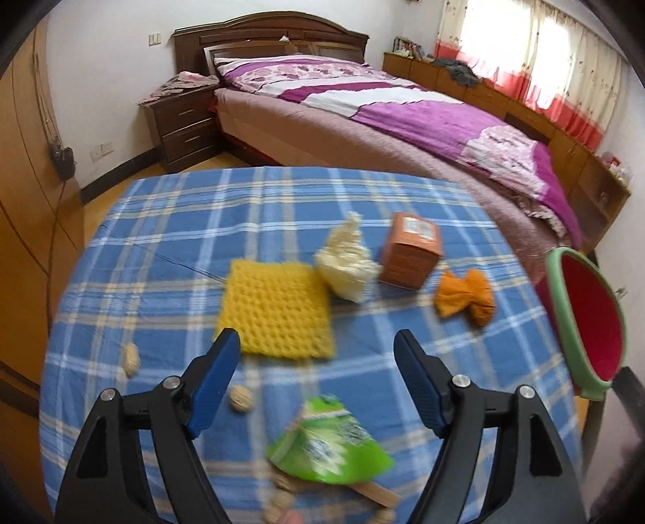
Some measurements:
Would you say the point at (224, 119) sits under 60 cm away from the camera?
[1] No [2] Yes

1

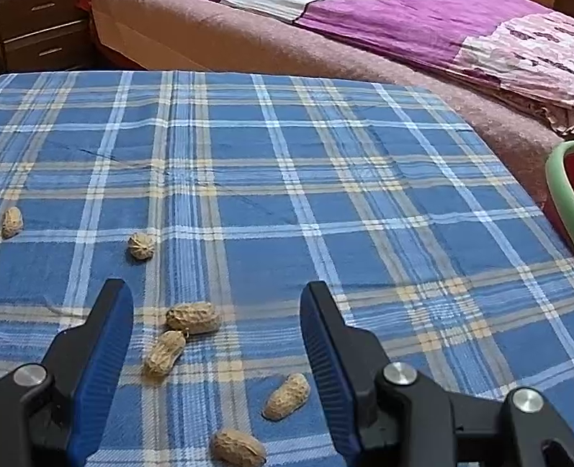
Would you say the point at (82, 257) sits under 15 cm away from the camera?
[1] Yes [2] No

2

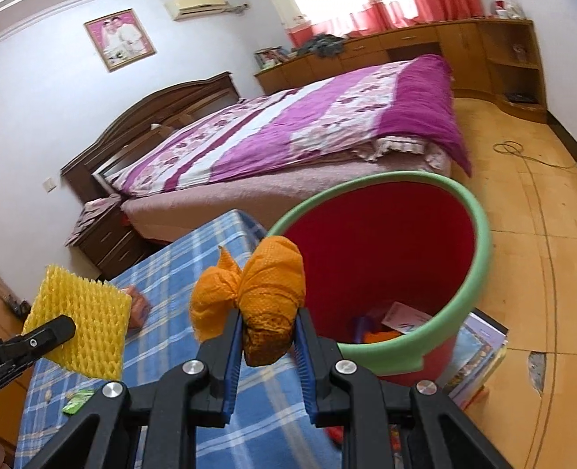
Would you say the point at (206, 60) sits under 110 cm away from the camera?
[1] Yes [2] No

2

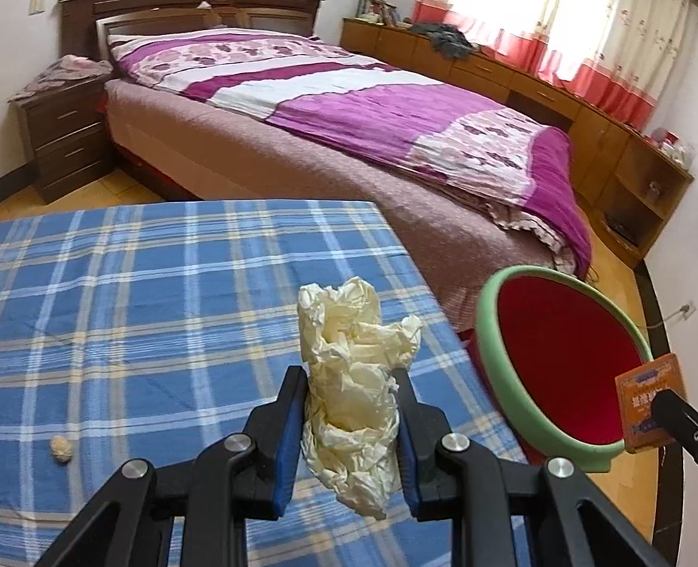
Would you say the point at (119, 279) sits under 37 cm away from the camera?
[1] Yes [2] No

1

